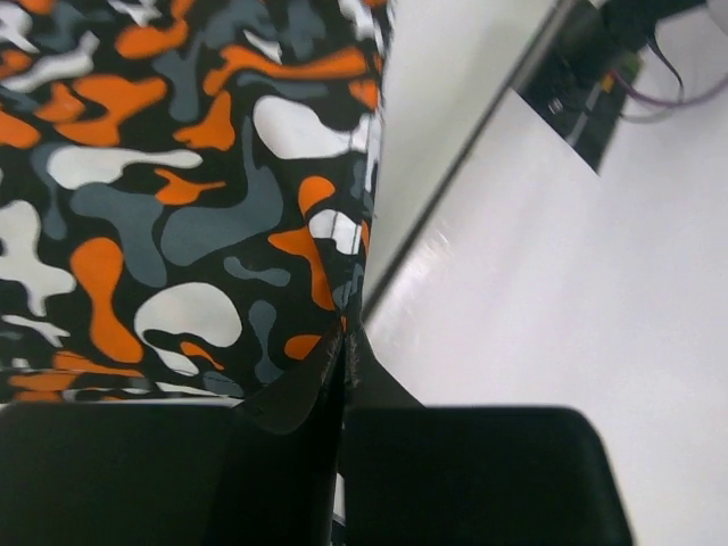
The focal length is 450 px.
Question: Pick the farther one: the spot at pixel (666, 468) or the spot at pixel (629, 191). Return JSON.
Answer: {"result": "spot at pixel (629, 191)"}

Question: Pick the farther one: the spot at pixel (51, 207) or the spot at pixel (316, 493). Return JSON.
Answer: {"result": "spot at pixel (51, 207)"}

Question: Pick the farther one: the spot at pixel (702, 379) or the spot at pixel (471, 299). Return JSON.
Answer: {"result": "spot at pixel (702, 379)"}

